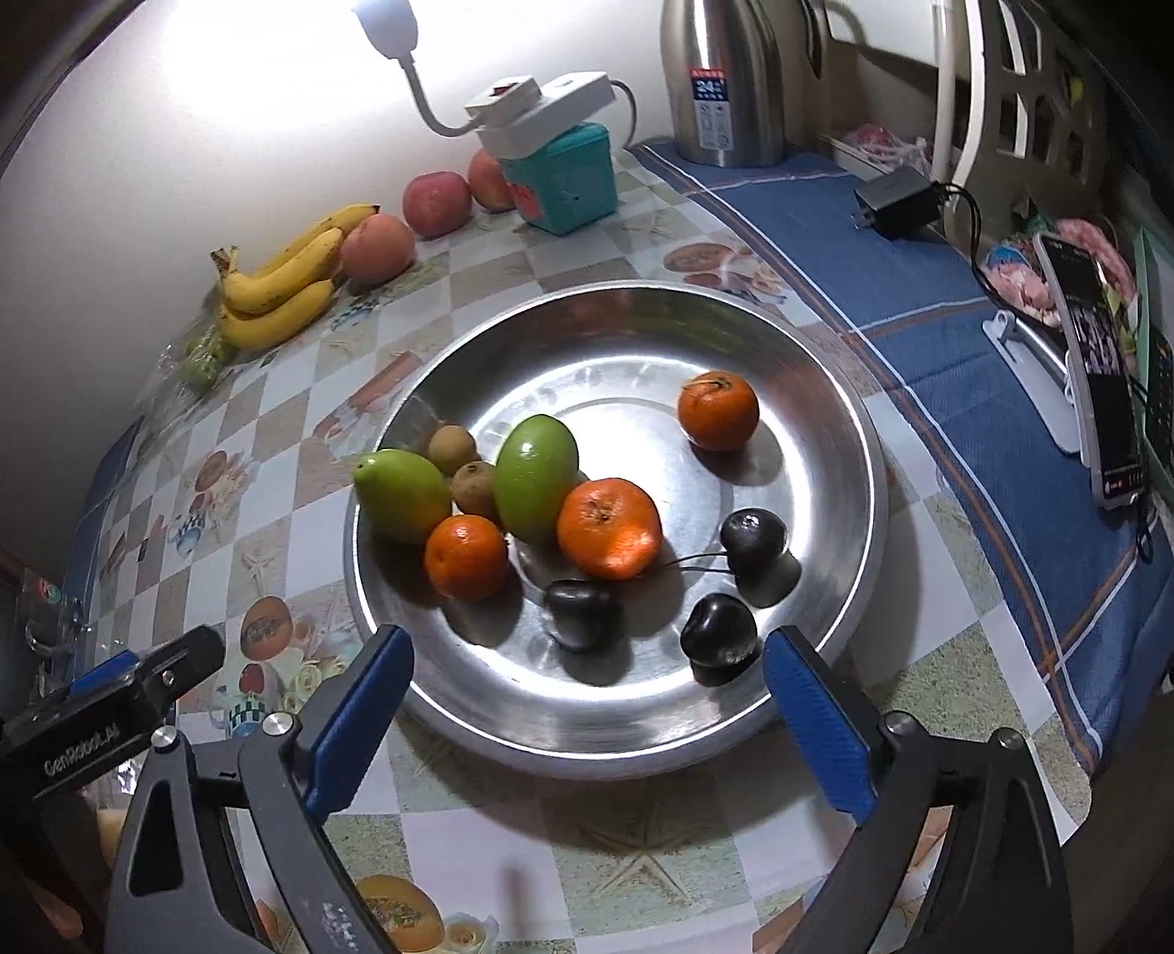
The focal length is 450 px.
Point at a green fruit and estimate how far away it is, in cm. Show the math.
Pixel: (536, 475)
Endpoints: (509, 531), (559, 421)
Apparent span = √((559 - 509)² + (531 - 421)²) = 121 px
Physical span ≈ 5.2 cm
Depth = focal length × physical span / apparent span = 450 × 5.2 / 121 = 19.3 cm
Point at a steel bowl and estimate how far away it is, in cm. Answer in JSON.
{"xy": [605, 356], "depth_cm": 24.3}
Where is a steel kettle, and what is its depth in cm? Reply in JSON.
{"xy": [715, 137], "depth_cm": 33.5}
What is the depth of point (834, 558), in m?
0.152
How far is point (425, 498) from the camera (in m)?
0.182
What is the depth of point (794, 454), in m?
0.190
